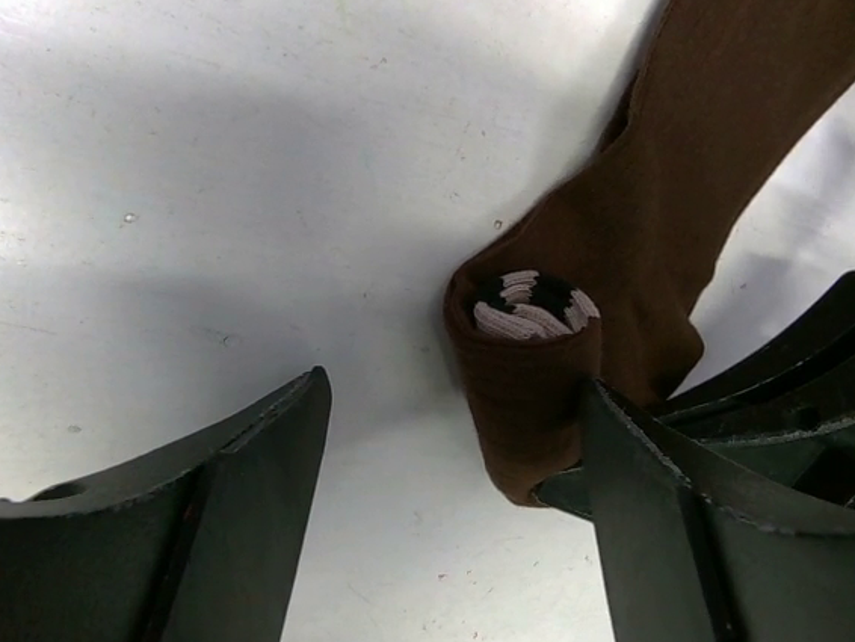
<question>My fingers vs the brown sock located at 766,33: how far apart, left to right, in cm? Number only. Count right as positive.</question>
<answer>9.4</answer>
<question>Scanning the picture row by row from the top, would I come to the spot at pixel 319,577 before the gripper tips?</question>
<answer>no</answer>
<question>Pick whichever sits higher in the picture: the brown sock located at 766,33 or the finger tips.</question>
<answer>the brown sock located at 766,33</answer>
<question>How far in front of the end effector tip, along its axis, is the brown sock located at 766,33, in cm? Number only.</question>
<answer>10.1</answer>
